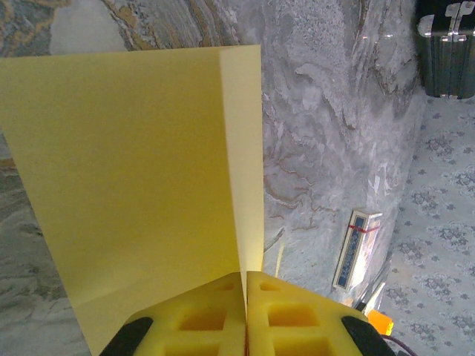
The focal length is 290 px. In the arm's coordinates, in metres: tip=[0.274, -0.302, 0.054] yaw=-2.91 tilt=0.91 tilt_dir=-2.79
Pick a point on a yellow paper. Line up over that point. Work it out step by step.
Yellow paper: pixel (145, 199)
Going straight down, the gripper lands at: (173, 248)
Gap right in the picture: about -0.009 m
Gap up in the picture: about 0.024 m
Picture right, in the arm's axes = (cos(yaw), sin(yaw)) = (cos(-2.91), sin(-2.91)) = (-0.973, -0.230)
Picture up, in the arm's axes = (-sin(yaw), cos(yaw)) = (0.230, -0.973)
Move = gap right * picture right + gap up * picture up = -0.009 * (-0.973, -0.230) + 0.024 * (0.230, -0.973) = (0.014, -0.021) m
Target = tip + move = (0.274, -0.302) + (0.014, -0.021) = (0.288, -0.323) m
Distance to move = sqrt(0.014^2 + (-0.021)^2) = 0.025 m
Lined up before the move (within 0.02 m)? 0.025 >= 0.02, so no
